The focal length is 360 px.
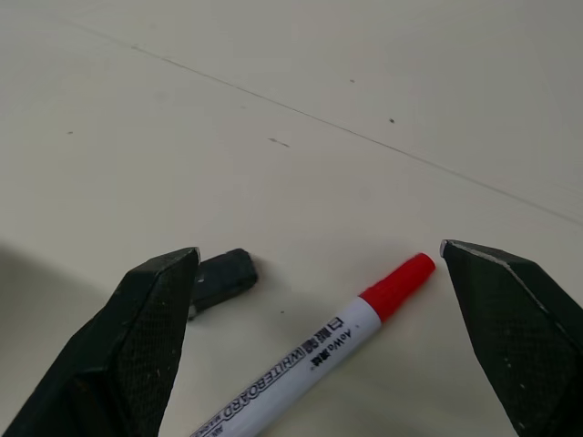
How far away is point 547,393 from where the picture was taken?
62 mm

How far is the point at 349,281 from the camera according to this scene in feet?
0.508

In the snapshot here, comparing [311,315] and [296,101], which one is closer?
[311,315]

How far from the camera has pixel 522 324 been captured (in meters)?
0.068

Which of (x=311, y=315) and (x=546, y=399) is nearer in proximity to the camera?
(x=546, y=399)

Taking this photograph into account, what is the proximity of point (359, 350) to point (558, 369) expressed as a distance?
0.091 metres

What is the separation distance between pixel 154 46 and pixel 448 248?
0.713ft

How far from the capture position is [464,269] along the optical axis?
0.299 ft

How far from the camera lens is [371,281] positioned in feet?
0.508

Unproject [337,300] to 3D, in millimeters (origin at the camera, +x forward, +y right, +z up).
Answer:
(150, 21, -35)

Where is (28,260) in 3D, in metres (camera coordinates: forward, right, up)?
(0.156, -0.113, -0.019)

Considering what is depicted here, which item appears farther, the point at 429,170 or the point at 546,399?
the point at 429,170

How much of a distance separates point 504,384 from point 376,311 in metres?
0.066

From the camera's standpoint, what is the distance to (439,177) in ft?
0.619

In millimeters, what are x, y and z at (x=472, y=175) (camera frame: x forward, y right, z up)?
(190, 97, 23)

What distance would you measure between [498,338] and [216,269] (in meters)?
0.098

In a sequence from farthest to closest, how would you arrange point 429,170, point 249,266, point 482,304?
point 429,170
point 249,266
point 482,304

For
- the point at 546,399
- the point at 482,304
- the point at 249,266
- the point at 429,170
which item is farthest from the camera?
the point at 429,170

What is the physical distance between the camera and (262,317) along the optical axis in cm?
14.7

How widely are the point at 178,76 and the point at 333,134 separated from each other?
0.101 metres

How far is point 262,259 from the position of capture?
159 mm

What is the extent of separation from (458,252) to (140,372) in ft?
0.261

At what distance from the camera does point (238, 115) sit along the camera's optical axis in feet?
0.667
